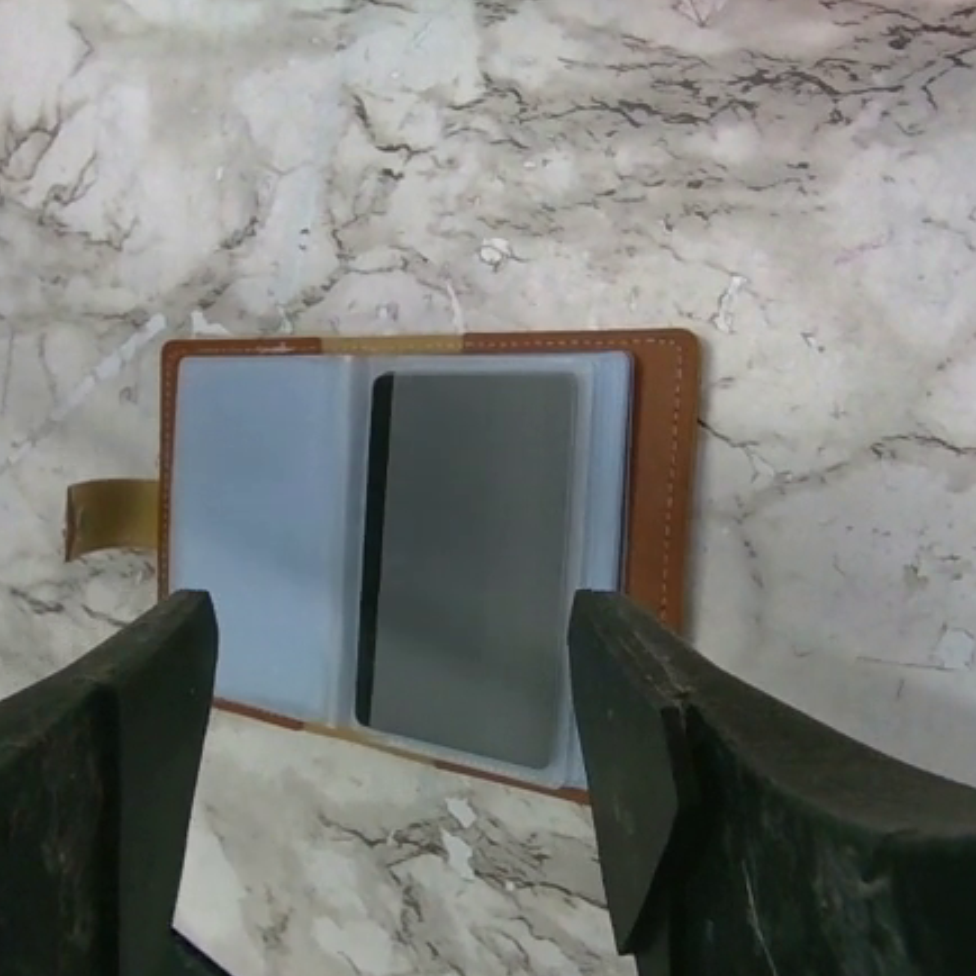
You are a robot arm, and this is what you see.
| the grey credit card at (468,574) max extent (m) | 0.086 |
| depth of the grey credit card at (468,574) (m) | 0.223 |
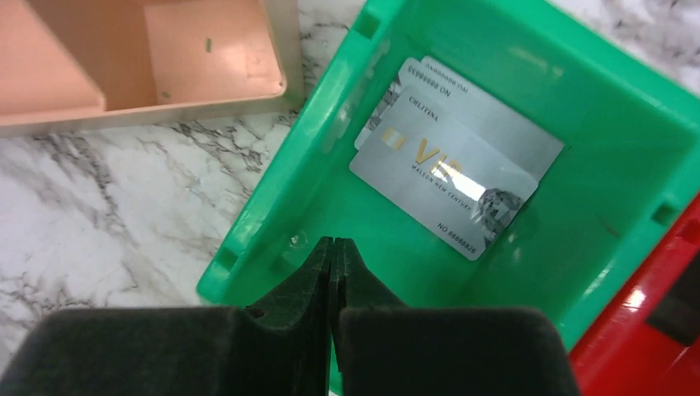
| the pale credit card at (423,161) max extent (m) | 0.086 |
| depth of the pale credit card at (423,161) (m) | 0.186 |
